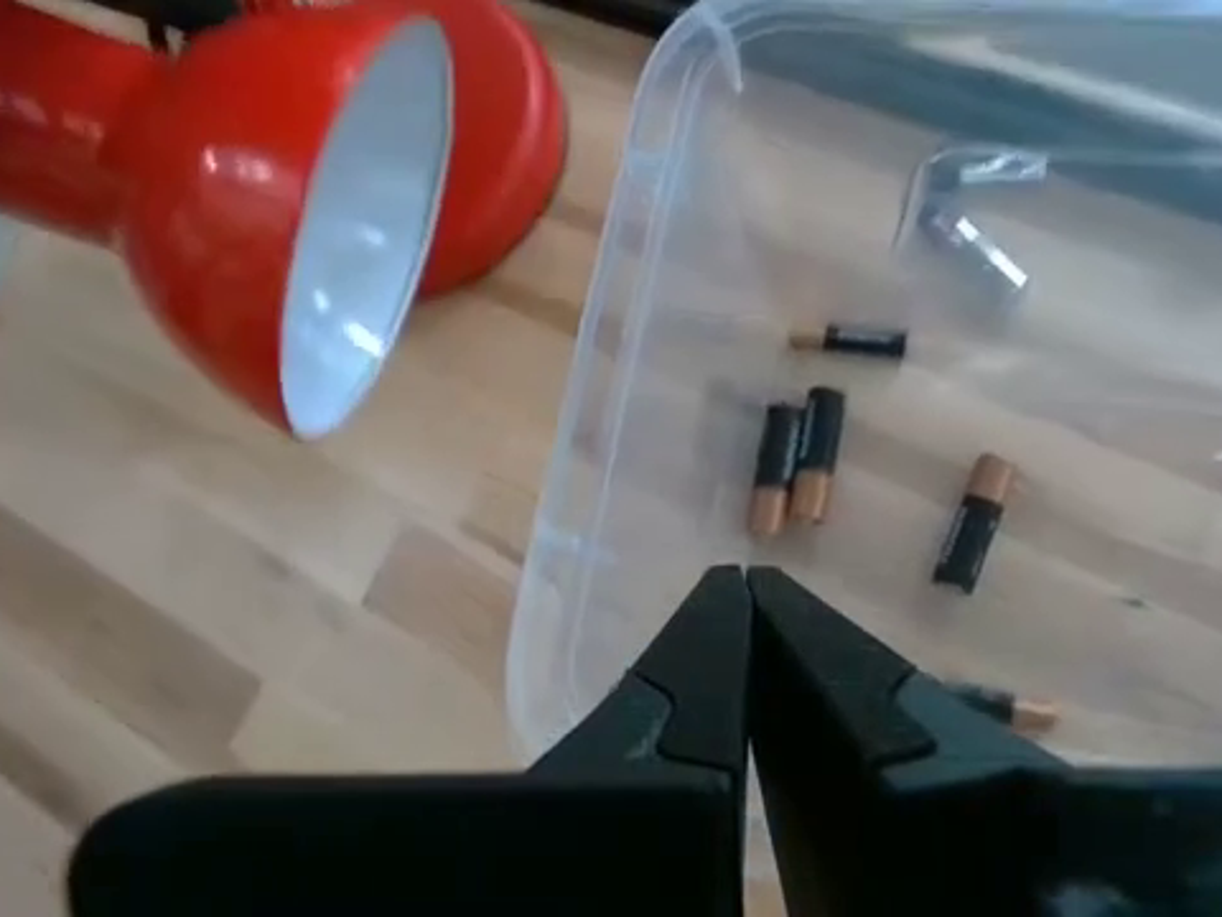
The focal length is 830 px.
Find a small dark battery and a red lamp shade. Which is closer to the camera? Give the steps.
Small dark battery: pixel (978, 513), depth ≈ 28.9 cm
Red lamp shade: pixel (243, 161), depth ≈ 18.6 cm
Depths: 18.6 < 28.9
Closer: red lamp shade
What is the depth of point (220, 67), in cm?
19.1
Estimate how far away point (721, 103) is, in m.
0.355
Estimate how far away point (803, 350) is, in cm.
32.1
